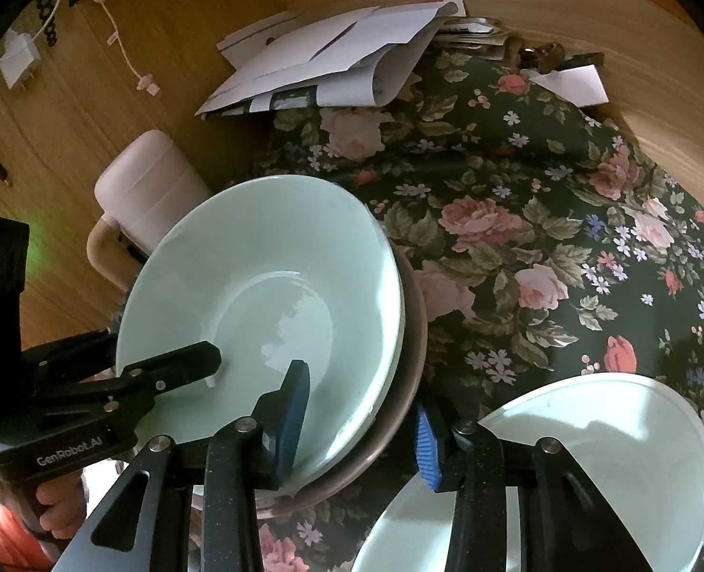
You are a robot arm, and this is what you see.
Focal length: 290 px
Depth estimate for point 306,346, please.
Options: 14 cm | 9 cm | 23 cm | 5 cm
14 cm
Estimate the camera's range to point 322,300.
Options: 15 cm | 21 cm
15 cm
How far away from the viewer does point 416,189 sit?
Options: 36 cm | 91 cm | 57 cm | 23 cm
23 cm
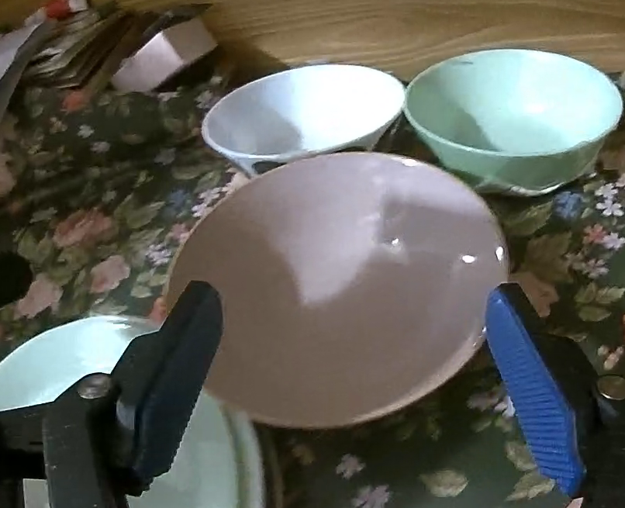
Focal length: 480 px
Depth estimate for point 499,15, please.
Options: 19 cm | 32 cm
32 cm
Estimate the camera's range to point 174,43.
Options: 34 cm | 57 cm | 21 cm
34 cm
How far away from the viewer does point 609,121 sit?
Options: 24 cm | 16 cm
24 cm
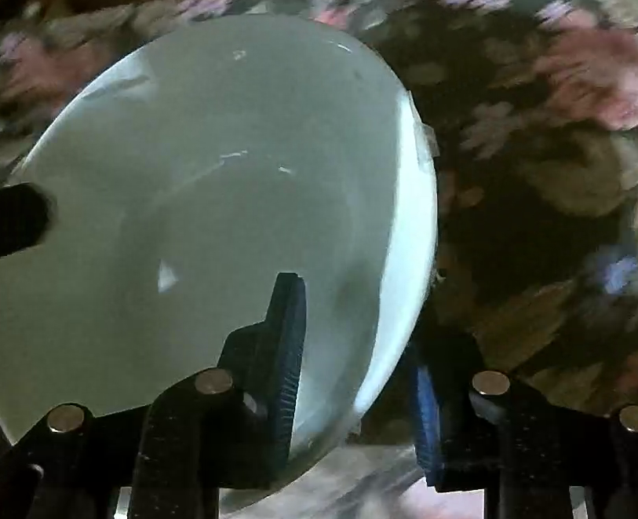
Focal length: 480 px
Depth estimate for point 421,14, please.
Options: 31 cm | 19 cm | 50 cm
19 cm
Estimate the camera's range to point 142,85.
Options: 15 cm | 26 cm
15 cm
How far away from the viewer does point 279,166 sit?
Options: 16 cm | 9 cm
16 cm
